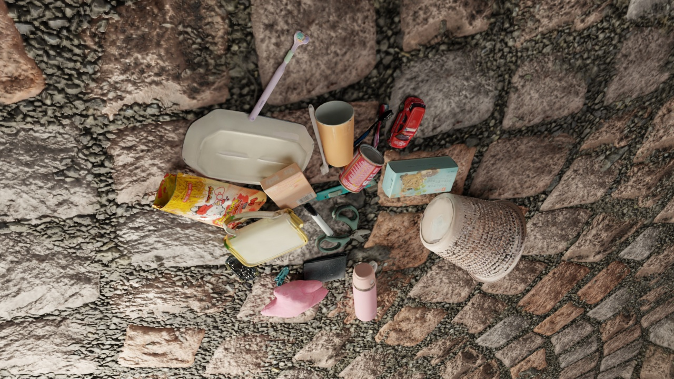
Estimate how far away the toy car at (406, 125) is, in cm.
104.2
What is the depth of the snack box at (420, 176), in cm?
115.1
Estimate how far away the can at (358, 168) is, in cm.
105.8
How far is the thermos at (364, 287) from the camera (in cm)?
136.8
